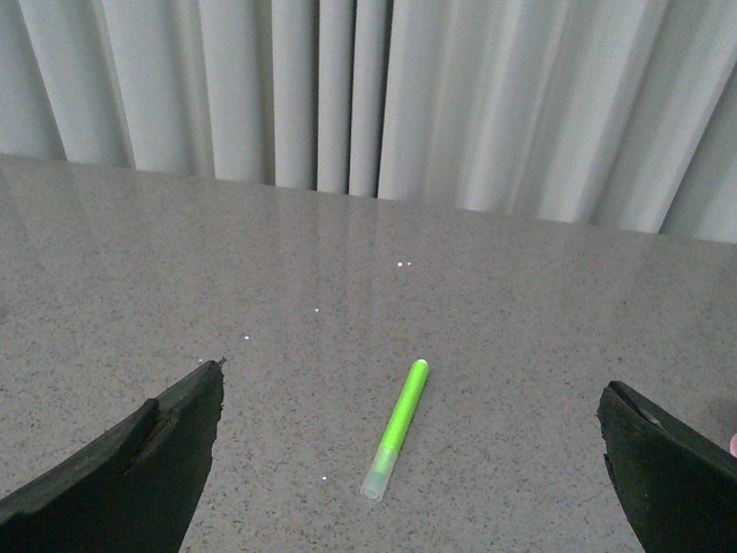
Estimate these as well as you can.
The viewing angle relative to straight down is 58 deg.
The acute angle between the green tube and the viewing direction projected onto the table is 20 deg.
